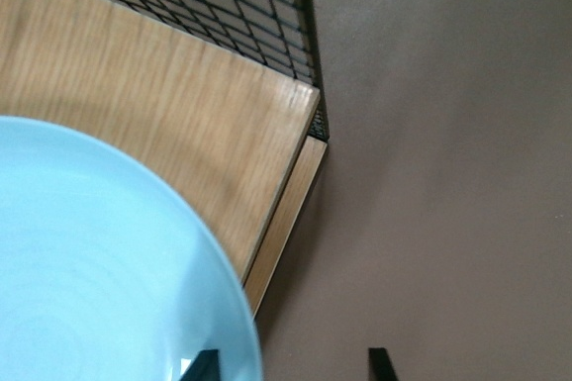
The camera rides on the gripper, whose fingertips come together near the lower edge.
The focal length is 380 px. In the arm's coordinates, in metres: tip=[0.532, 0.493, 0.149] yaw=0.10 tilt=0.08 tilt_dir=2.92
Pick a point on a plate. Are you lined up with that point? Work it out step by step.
Plate: pixel (120, 285)
Going straight down, the gripper lands at: (318, 282)
Error right in the image ≈ -0.063 m
Error up in the image ≈ 0.040 m
Image right, in the arm's axes = (cos(yaw), sin(yaw)) = (cos(0.10), sin(0.10)) = (0.995, 0.100)
Image up, in the arm's axes = (-sin(yaw), cos(yaw)) = (-0.100, 0.995)
Move = error right × image right + error up × image up = -0.063 × (0.995, 0.100) + 0.040 × (-0.100, 0.995) = (-0.067, 0.034) m
Goal = tip + move = (0.532, 0.493) + (-0.067, 0.034) = (0.465, 0.527) m
Length of the move = √((-0.067)² + 0.034²) = 0.075 m
Lined up (within 0.02 m)? 0.075 ≥ 0.02, so no
